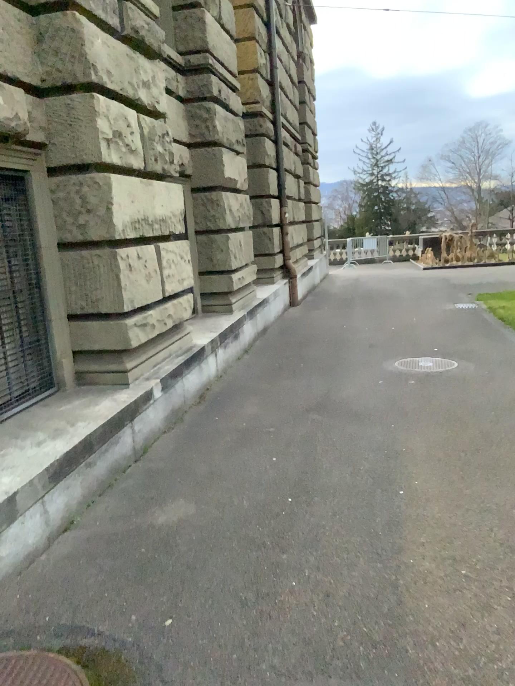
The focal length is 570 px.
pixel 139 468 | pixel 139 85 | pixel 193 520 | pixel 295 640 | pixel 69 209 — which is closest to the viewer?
pixel 295 640

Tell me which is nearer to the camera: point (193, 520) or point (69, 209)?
point (193, 520)

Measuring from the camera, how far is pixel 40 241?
394cm

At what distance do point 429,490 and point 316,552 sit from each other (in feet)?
3.02

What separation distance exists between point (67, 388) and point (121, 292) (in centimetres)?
80

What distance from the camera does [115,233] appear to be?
4156 millimetres

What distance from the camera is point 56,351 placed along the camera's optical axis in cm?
407

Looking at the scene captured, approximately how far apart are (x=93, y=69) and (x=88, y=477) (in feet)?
8.81

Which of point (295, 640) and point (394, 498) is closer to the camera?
point (295, 640)

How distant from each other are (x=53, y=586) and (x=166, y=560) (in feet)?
1.63

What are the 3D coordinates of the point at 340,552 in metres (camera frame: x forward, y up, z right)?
(2.69, -1.02, 0.40)

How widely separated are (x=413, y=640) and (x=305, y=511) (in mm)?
1053

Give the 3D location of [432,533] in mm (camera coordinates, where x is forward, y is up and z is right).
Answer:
(2807, -973, 863)

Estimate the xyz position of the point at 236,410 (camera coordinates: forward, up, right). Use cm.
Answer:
(487, -64, -17)

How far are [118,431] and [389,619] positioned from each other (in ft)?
6.86

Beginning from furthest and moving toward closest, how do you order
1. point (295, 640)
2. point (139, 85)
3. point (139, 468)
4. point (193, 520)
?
point (139, 85) → point (139, 468) → point (193, 520) → point (295, 640)

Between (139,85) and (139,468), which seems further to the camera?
(139,85)

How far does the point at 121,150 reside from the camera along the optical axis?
4.19m

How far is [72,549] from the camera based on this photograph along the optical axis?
278 centimetres

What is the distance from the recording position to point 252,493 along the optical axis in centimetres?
333

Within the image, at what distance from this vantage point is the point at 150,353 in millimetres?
4805

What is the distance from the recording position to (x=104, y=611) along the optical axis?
2314mm

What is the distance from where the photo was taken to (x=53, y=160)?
387 centimetres
